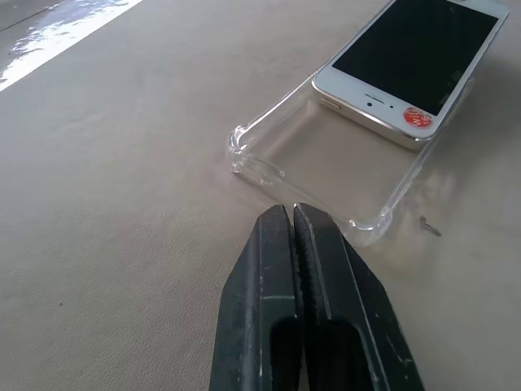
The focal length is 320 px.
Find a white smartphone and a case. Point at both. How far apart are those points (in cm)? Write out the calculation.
White smartphone: pixel (380, 83), depth ≈ 13.1 cm
Case: pixel (301, 151), depth ≈ 12.5 cm
Offset across the image ≈ 4.4 cm
Depth offset = 13.1 - 12.5 = 0.6 cm
Total distance = √(offset across the image² + depth offset²) = √(4.4² + 0.6²) = 4.4 cm
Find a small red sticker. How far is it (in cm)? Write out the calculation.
Location: (415, 117)
Edges: (404, 112), (430, 125)
Span in pixels = √((430 - 404)² + (125 - 112)²) = 29 px
Real span ≈ 1.1 cm
Depth = focal length × real span / span in pixels = 320 × 1.1 / 29 = 12.1 cm
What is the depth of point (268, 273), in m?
0.06
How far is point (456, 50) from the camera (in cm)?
14.2
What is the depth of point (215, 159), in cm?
11.9
